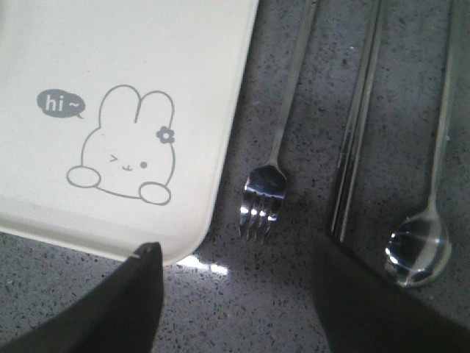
Operator: to reach the slim metal utensil handle located at (x=296, y=54) do the jaws go right?
Robot: yes
Operator: Align with the spoon located at (x=418, y=249): left or right? Reply in plain English.
Robot: right
Operator: Which way should I jog the tool to line it up with the fork located at (x=266, y=183), left or right? Reply in plain English.
Robot: Going by the photo, right.
Operator: how far forward must the claw go to be level with the spoon located at (x=418, y=249)
Reply in plain English.
Robot: 9.3 cm or so.
Operator: how much up/down does the arm need to go, in the tool frame, to face the slim metal utensil handle located at (x=296, y=54) straight on
Reply in plain English.
Robot: That's 5.7 cm up, gripper frame.
Operator: Give the along-axis distance from the fingertip plane to the slim metal utensil handle located at (x=296, y=54). Reply in plain English.
Robot: 14.8 cm.
